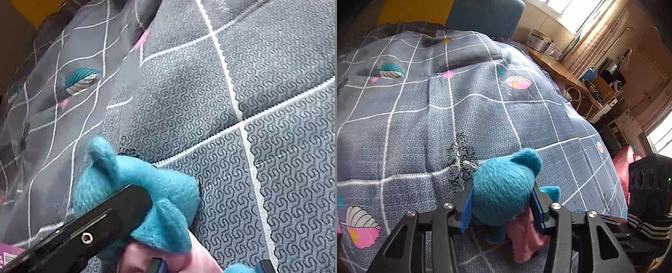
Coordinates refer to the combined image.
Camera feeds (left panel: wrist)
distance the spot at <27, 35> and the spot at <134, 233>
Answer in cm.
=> 88.1cm.
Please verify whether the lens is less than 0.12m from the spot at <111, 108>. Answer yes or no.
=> No.
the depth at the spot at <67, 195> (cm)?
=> 26.5cm.
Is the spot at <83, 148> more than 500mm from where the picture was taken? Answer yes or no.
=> No.
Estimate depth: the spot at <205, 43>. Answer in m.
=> 0.211m.
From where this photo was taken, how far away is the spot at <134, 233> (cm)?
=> 11.6cm.
